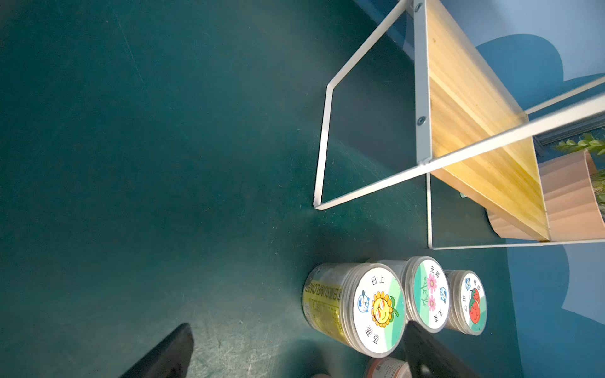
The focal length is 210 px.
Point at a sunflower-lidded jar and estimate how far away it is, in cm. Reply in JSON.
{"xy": [354, 303], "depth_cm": 19.0}
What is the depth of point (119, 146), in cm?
19.1
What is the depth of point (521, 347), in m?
0.55
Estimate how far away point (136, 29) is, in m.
0.21
